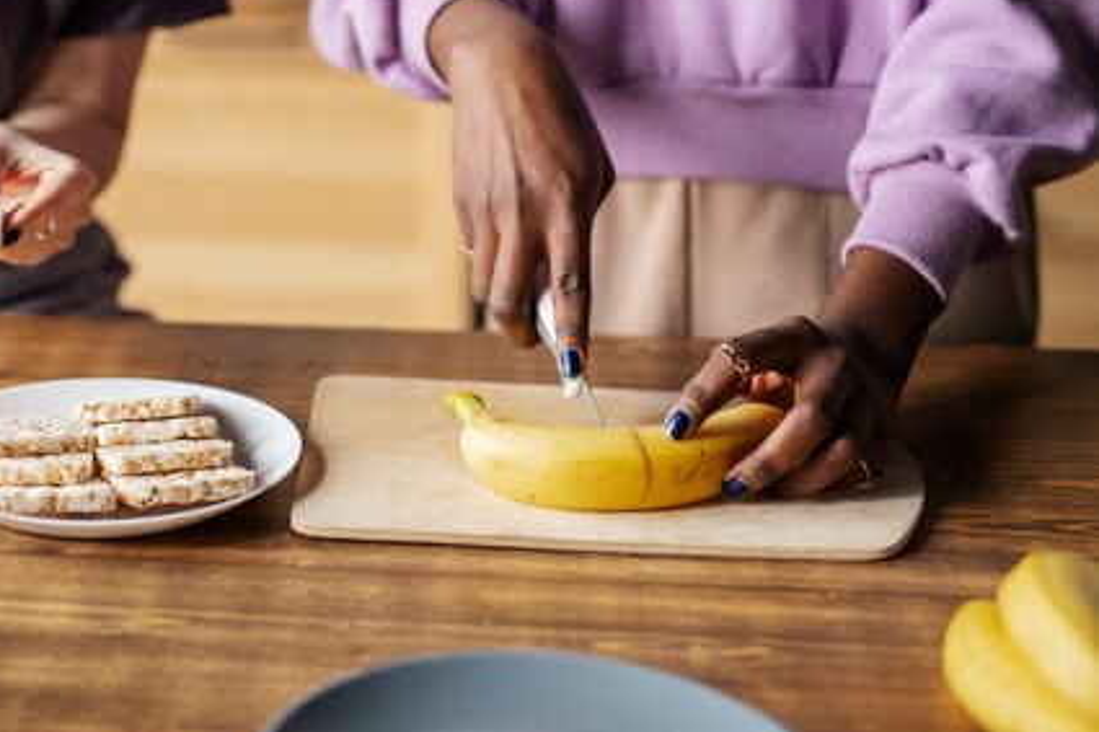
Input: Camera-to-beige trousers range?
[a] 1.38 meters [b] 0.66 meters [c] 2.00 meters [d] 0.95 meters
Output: c
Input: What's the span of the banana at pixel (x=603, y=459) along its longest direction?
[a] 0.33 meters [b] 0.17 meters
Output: b
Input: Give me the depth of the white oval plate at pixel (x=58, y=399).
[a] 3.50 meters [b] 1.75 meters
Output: b
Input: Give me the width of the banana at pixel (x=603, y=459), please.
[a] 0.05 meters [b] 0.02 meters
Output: a
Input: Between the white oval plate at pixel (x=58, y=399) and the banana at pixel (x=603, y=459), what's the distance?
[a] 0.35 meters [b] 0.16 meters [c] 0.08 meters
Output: a
